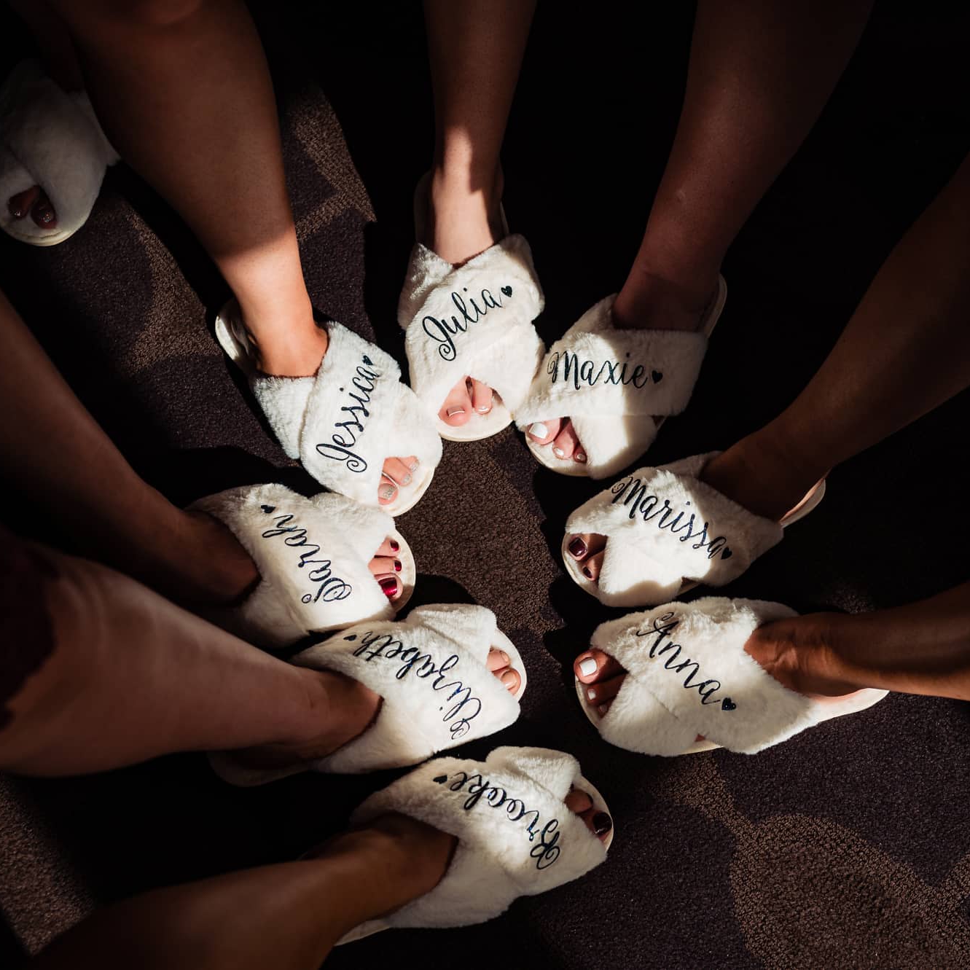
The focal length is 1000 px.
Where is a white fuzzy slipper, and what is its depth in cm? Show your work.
Location: (411, 691)
Endpoints: (221, 775), (510, 644)
Apparent size = sqrt((510 - 221)^2 + (775 - 644)^2) = 317 px
True size ≈ 24.0 cm
Depth = focal length * true size / apparent size = 1000 * 24.0 / 317 = 75.7 cm
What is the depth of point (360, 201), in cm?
93.7
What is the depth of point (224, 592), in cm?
74.5
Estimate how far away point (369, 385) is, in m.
0.810
